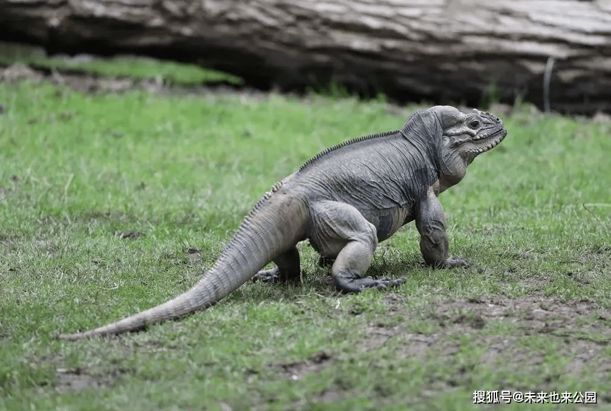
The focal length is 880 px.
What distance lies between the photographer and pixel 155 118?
12.1 metres

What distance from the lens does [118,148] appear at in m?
10.8

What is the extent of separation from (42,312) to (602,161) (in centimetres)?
718

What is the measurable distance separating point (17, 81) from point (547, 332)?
10.3m

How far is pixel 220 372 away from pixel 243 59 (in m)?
9.57

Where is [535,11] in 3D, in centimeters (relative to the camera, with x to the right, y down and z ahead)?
(331, -279, 1266)

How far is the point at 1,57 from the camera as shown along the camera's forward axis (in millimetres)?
15594

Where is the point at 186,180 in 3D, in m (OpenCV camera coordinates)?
(-1.34, -0.28, 9.88)

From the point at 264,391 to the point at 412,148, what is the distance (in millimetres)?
2718

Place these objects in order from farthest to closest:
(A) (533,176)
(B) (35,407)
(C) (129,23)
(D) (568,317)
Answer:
(C) (129,23), (A) (533,176), (D) (568,317), (B) (35,407)

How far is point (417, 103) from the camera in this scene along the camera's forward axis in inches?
538

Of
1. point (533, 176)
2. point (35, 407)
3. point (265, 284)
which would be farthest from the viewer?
point (533, 176)

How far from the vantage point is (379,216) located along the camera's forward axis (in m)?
6.47

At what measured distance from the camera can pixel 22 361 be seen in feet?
16.8

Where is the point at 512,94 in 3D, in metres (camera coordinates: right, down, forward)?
(3.07, -1.64, 13.03)

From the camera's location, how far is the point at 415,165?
6.68 meters

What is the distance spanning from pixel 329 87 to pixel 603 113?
4130 mm

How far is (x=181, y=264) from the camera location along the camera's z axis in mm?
7191

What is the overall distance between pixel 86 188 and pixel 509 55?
6.52m

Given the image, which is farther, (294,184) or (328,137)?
(328,137)

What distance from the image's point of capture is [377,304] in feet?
18.9

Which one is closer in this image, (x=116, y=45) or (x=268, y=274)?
(x=268, y=274)

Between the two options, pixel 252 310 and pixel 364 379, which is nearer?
pixel 364 379
